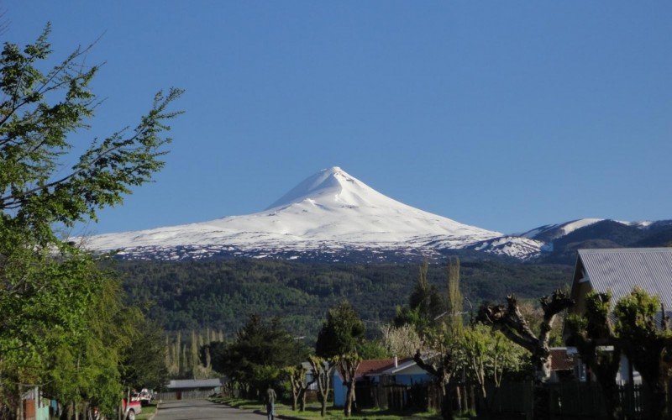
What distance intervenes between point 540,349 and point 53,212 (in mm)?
15335

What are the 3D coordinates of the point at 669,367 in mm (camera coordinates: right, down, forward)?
(8614, 4073, 24984)

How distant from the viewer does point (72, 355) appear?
28.8 metres

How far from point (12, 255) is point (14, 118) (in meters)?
2.21

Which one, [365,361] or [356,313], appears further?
[365,361]

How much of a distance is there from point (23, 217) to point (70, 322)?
1.84 m

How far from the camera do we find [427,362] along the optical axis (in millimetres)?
56375

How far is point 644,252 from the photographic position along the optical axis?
38.6 m

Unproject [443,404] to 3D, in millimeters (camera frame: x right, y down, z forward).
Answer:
(4424, 8033, 39906)

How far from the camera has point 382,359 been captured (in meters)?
70.7

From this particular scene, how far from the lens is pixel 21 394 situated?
27.9 m

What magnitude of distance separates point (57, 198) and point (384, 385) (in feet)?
142

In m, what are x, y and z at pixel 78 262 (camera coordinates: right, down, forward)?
(-4.17, 0.85, 15.66)

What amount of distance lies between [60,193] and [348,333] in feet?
143

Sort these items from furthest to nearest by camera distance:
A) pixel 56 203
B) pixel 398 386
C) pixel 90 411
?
pixel 398 386, pixel 90 411, pixel 56 203

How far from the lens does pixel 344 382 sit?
165 feet

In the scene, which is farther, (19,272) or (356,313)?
(356,313)

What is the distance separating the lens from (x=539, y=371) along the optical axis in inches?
1048

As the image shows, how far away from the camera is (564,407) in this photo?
3231cm

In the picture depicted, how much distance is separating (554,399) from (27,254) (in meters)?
21.8

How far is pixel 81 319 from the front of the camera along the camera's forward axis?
17.6 m

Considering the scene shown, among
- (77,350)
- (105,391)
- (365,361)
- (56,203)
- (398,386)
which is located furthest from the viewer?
(365,361)
